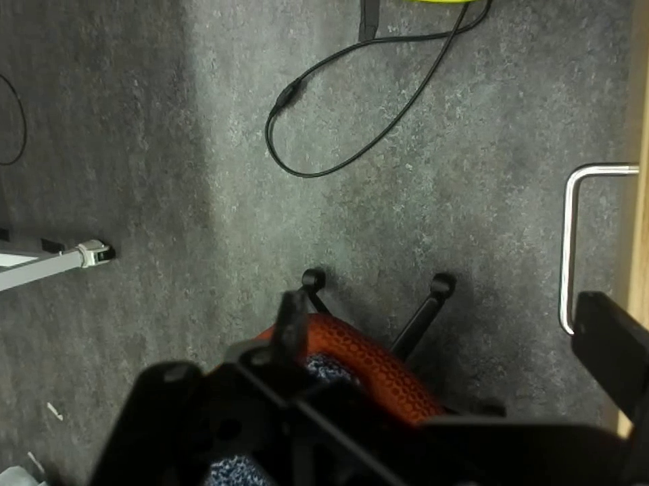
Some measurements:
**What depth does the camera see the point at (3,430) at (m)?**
2.30

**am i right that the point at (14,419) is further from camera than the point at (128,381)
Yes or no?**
yes

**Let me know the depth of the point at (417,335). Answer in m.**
1.14

